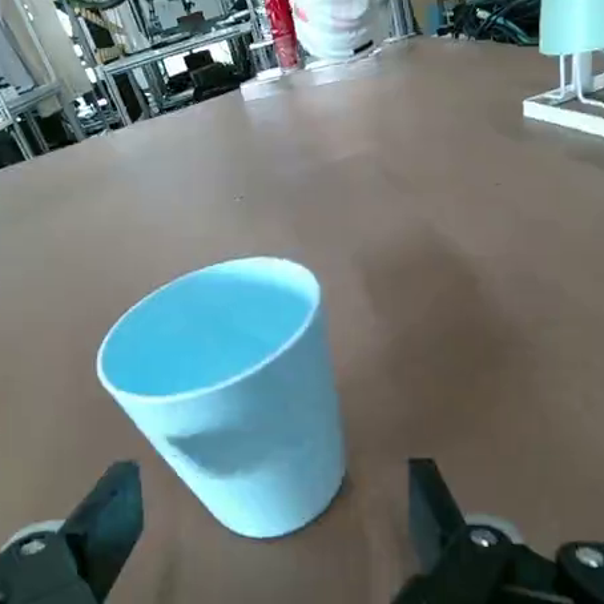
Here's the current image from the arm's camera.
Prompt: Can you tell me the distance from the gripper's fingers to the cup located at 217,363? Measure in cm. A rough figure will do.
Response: 6 cm

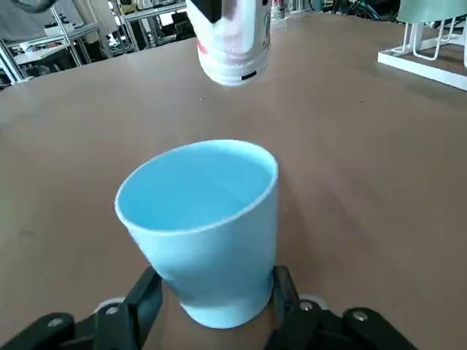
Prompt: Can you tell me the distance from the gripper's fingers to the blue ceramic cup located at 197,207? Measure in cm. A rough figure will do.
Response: 5 cm

